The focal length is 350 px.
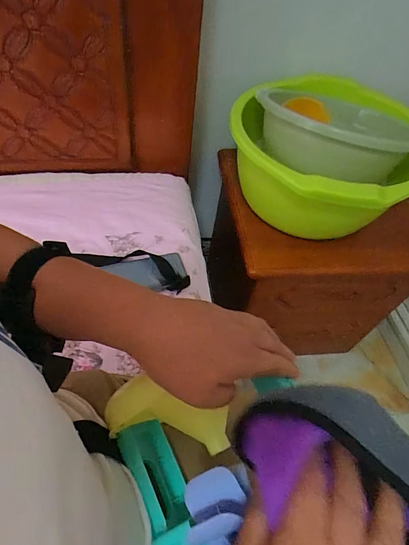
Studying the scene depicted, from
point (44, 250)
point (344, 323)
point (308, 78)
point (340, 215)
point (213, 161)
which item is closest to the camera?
point (44, 250)

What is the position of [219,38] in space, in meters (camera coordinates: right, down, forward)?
(0.029, -0.521, 0.787)

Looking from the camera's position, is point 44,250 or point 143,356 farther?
point 44,250

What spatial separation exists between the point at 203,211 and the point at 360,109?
2.010ft

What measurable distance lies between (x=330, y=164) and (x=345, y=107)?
0.583 ft

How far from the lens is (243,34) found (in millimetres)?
753

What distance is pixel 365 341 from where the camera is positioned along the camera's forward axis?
1176 mm

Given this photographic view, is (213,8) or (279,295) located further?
(279,295)

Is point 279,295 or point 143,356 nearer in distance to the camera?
point 143,356

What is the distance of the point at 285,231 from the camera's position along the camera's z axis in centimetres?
78.5

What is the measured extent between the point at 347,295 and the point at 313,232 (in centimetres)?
19.6

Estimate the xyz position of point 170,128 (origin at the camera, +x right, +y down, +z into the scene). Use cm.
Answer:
(-7.3, -29.8, 71.9)

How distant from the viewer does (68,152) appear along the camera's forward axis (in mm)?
763

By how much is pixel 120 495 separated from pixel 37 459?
0.440 ft

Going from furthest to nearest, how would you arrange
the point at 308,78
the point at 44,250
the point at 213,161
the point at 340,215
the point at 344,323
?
the point at 213,161 → the point at 344,323 → the point at 308,78 → the point at 340,215 → the point at 44,250

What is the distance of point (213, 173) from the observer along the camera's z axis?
1.255 metres

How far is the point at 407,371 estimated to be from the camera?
111.4cm

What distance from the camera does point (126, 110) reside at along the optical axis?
66.4cm

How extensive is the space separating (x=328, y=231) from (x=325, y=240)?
37mm

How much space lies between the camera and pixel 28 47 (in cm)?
57.0

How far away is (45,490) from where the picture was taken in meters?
0.173

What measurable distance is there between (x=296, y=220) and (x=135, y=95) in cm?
39.2

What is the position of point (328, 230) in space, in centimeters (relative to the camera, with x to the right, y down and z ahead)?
(25.3, -8.6, 74.1)
